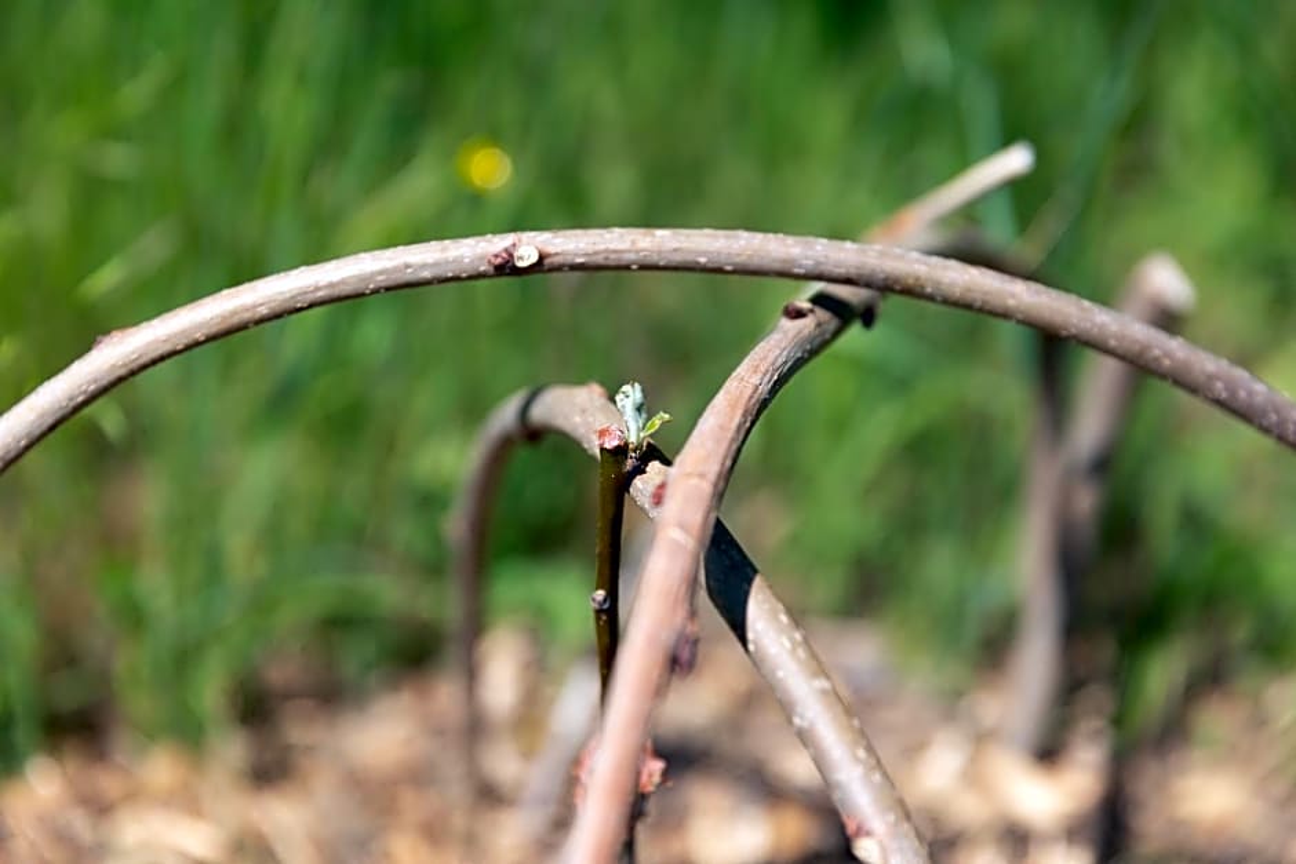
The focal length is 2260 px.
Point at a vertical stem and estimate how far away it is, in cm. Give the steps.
Pixel: (607, 549)
Edges: (601, 697), (612, 427)
Span in the image = sqrt((612 - 601)^2 + (697 - 427)^2) = 270 px
Physical span ≈ 6.0 cm
Depth = focal length * physical span / span in the image = 2260 * 6.0 / 270 = 50.2 cm
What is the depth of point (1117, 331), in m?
0.52
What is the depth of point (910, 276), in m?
0.52
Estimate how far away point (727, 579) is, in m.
0.47
